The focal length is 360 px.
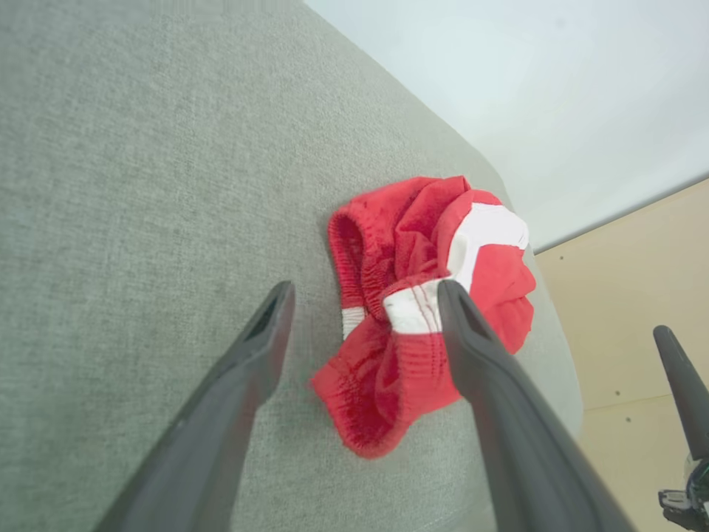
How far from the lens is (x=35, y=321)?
114 mm

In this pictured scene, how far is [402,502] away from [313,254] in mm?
158

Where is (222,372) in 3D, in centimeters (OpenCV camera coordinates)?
(-2.8, 2.3, 7.5)

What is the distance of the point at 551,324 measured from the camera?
1.729 ft

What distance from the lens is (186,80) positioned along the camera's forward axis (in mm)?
194

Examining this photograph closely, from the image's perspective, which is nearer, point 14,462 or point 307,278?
point 14,462

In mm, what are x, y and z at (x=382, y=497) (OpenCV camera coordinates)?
(16, 132, 196)

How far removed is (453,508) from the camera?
0.240 meters

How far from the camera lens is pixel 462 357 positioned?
8.3 centimetres

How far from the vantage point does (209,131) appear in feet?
0.625

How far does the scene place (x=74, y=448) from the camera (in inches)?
4.37

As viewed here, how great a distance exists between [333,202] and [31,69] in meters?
0.157

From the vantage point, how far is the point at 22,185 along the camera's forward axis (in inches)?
4.86

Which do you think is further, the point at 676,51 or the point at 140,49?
the point at 676,51

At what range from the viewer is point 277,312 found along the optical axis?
9.5 centimetres

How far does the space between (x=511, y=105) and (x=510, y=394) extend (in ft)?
2.712

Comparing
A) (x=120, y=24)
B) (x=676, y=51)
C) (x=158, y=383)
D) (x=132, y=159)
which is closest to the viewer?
(x=158, y=383)

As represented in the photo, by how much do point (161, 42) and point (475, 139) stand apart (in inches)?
29.36

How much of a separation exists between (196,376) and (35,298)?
61 mm

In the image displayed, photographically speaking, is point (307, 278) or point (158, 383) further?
point (307, 278)

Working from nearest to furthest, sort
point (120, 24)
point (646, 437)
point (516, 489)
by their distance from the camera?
point (516, 489) < point (120, 24) < point (646, 437)

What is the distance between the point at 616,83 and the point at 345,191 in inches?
31.98

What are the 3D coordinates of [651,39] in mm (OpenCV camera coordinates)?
(573, -438, 663)
